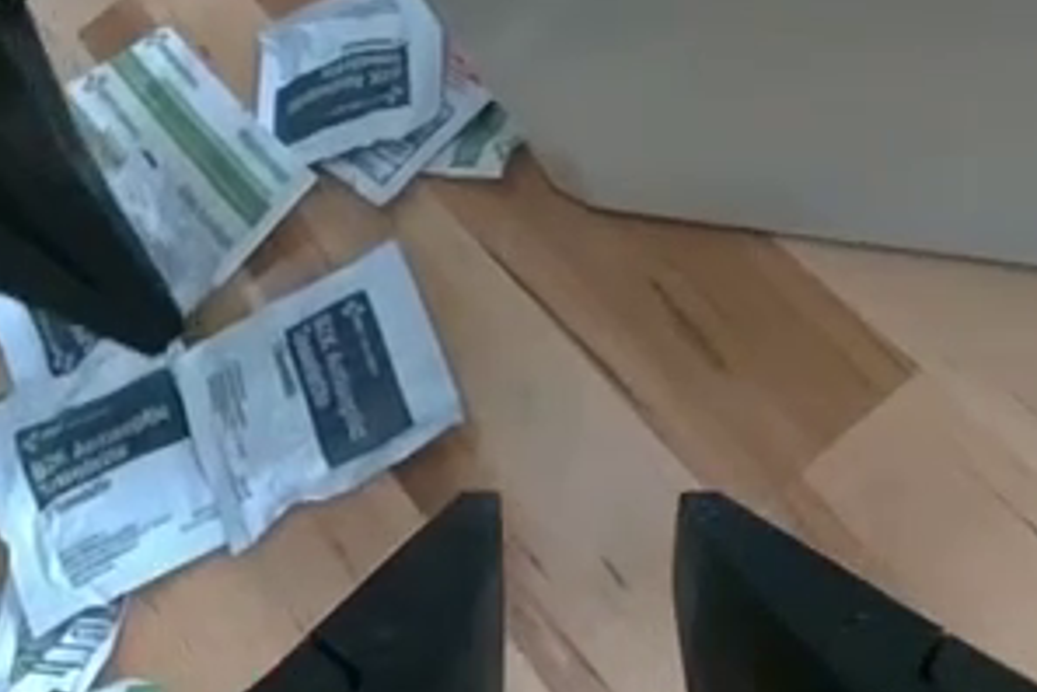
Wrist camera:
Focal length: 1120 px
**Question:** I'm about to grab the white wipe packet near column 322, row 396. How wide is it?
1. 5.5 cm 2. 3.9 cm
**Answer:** 1

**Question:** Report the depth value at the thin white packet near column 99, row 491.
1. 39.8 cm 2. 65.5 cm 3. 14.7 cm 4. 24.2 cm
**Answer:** 4

